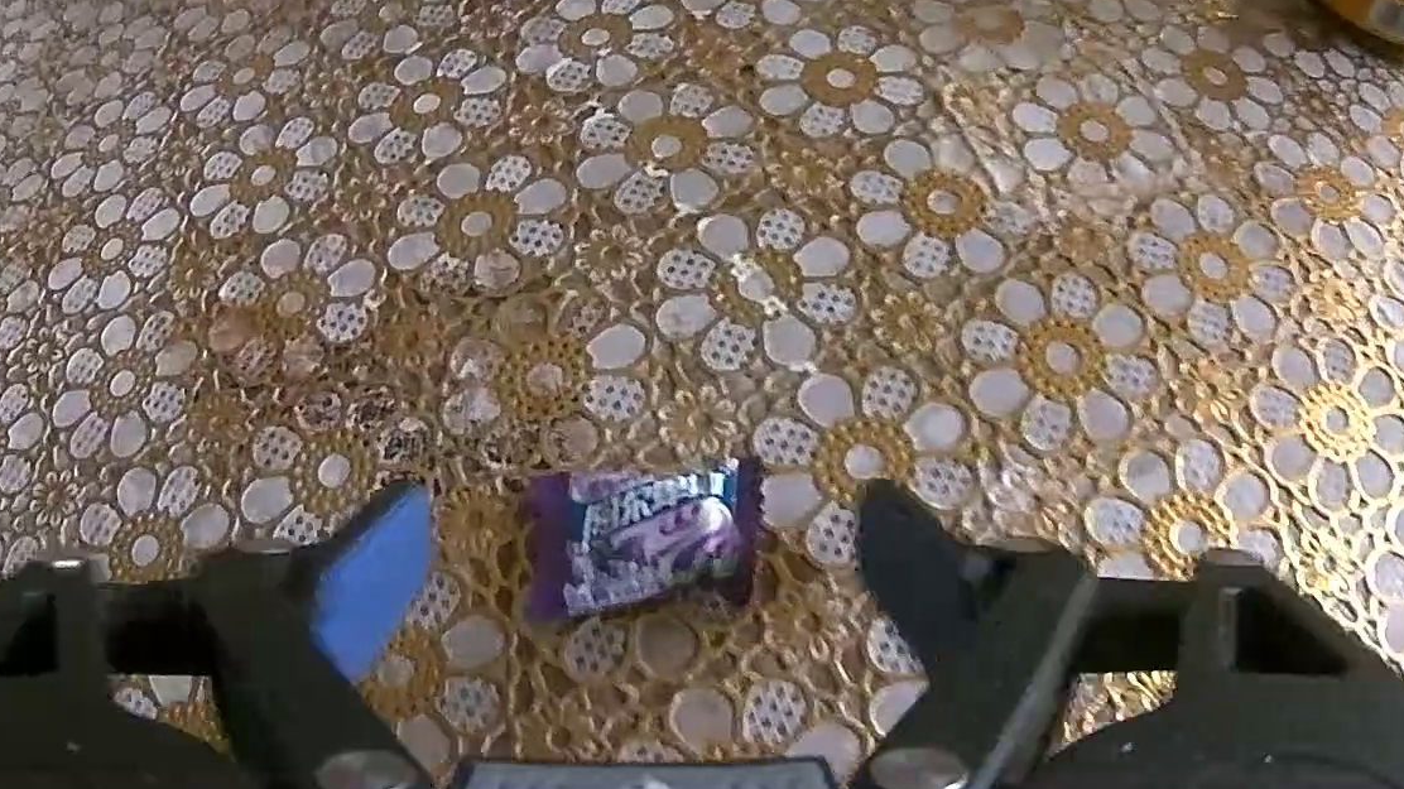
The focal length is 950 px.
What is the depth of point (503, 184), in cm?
22.4
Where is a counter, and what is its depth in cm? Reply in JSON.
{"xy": [907, 188], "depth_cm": 21.0}
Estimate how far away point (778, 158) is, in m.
0.219
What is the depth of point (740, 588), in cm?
15.5
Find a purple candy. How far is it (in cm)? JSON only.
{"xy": [639, 539], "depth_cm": 16.0}
